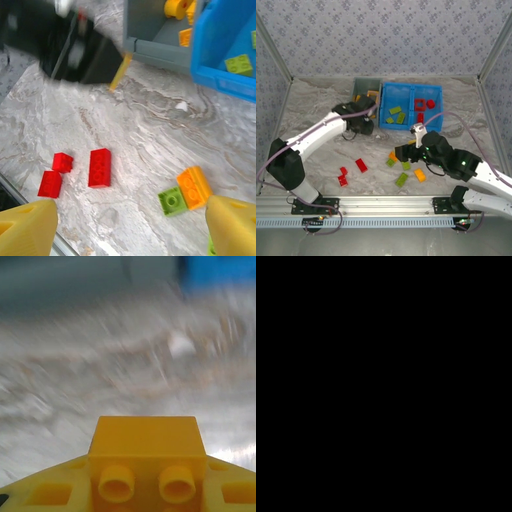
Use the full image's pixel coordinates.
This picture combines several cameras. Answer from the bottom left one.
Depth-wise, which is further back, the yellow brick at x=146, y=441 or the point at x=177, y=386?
The point at x=177, y=386
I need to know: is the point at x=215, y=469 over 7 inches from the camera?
No
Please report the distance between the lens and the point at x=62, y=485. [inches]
About 2.8 inches
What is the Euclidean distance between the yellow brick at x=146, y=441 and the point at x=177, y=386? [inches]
About 6.0 inches
